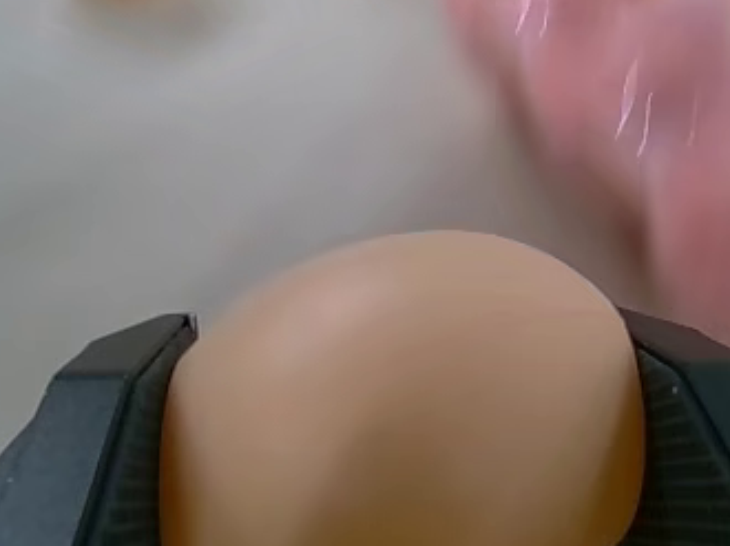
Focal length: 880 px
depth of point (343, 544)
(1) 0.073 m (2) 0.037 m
1
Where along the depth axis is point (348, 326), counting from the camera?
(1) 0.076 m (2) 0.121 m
1
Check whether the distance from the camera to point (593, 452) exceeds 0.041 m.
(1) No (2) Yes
2
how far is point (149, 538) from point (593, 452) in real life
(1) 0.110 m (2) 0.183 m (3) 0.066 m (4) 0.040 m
4
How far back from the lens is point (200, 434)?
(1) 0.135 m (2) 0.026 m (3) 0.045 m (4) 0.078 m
4
